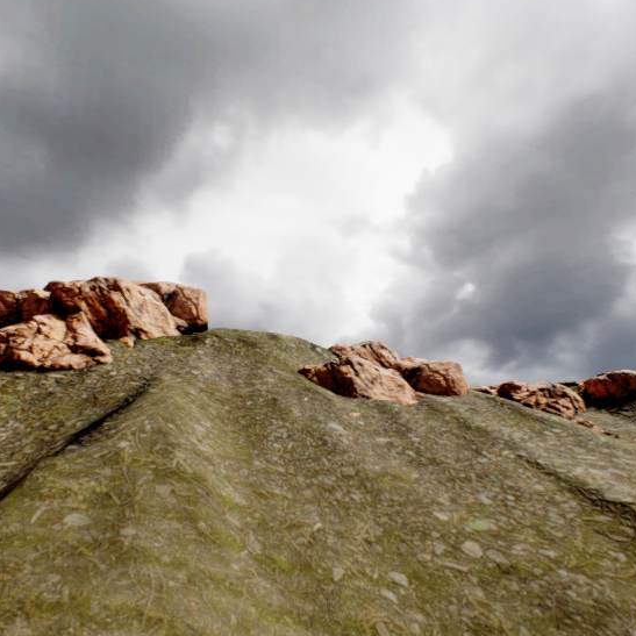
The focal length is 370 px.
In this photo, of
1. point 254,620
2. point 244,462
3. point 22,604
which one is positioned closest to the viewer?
point 22,604

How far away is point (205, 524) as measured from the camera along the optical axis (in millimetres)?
19598

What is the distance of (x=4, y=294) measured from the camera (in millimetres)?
56840

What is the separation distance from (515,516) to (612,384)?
45.1 m

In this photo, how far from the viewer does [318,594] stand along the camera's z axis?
17930 mm

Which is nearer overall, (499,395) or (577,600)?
(577,600)

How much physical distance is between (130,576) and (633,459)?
143 ft

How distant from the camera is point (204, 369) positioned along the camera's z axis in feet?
170

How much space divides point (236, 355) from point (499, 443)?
40.6m

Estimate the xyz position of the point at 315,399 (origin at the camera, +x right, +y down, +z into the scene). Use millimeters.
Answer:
(-318, 10471, 46300)

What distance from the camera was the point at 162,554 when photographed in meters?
16.6

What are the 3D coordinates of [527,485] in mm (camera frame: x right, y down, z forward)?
(16948, 13708, 29587)

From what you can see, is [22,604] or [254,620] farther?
[254,620]

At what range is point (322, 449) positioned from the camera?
3328 centimetres

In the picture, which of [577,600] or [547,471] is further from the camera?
[547,471]

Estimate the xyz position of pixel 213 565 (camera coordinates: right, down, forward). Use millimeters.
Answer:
(-5056, 12020, 17208)

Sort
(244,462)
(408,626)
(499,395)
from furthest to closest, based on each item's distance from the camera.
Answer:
(499,395) > (244,462) > (408,626)

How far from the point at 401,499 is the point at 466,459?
33.5 ft

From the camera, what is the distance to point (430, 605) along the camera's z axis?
18324mm

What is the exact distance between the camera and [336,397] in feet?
166

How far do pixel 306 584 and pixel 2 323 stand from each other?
60465 mm

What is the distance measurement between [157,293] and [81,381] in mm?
26713

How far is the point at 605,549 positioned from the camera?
22.3 m
